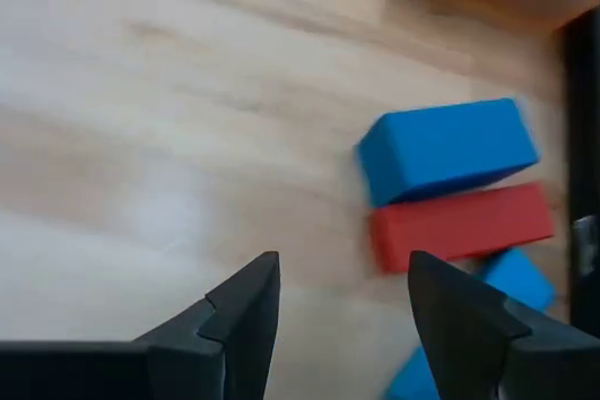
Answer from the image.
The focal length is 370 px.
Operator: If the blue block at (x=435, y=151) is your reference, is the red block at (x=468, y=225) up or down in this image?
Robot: Down
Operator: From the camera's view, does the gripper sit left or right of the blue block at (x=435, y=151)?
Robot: Left
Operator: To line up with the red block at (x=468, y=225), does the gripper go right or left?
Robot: Right
